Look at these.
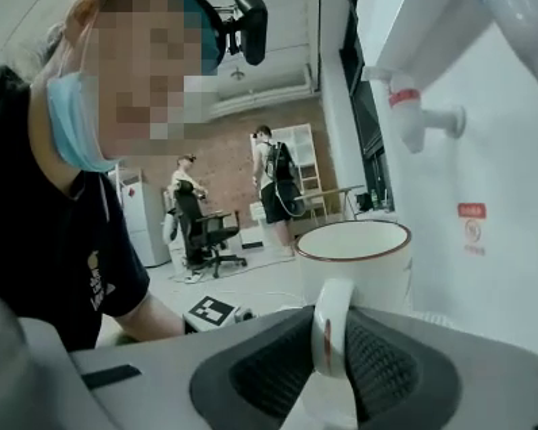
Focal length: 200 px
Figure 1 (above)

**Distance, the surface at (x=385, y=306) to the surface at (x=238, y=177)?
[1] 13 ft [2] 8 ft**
[1] 13 ft

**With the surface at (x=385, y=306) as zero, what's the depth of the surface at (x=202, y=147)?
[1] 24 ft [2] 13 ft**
[2] 13 ft

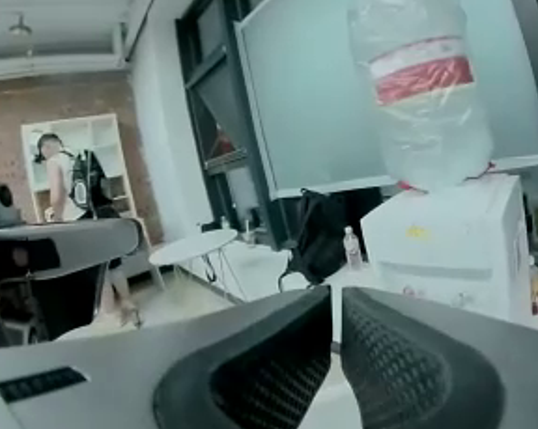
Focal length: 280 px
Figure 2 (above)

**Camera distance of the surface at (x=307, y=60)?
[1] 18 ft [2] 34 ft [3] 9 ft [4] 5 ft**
[4] 5 ft

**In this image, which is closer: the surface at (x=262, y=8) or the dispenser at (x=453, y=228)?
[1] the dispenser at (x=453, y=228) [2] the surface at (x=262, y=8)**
[1] the dispenser at (x=453, y=228)

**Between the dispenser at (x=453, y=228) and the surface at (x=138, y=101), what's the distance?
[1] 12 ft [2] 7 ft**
[1] 12 ft

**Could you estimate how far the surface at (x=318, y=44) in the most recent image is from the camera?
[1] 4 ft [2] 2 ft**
[1] 4 ft

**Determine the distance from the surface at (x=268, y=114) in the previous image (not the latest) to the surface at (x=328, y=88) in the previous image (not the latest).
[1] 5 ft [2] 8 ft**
[1] 5 ft

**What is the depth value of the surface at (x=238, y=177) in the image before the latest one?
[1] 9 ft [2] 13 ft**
[2] 13 ft

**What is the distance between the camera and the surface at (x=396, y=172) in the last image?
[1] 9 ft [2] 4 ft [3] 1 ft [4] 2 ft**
[4] 2 ft

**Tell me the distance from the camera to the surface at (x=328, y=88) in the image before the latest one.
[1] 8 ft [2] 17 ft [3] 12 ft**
[1] 8 ft

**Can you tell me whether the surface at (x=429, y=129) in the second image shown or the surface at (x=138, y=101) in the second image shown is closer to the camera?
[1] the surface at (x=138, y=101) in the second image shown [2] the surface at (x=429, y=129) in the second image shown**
[2] the surface at (x=429, y=129) in the second image shown

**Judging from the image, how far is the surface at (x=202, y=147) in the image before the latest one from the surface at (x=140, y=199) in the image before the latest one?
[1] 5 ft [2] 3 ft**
[1] 5 ft

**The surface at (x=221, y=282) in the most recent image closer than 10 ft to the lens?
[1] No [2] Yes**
[2] Yes

